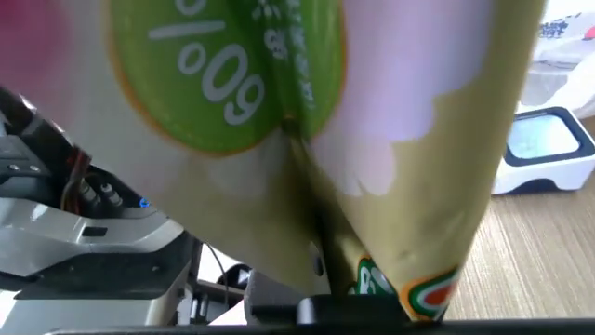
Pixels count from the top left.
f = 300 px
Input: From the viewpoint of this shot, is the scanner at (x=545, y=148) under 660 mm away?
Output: Yes
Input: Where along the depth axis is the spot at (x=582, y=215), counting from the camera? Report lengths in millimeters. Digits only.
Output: 352
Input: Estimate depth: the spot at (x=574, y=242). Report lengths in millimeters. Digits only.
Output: 334
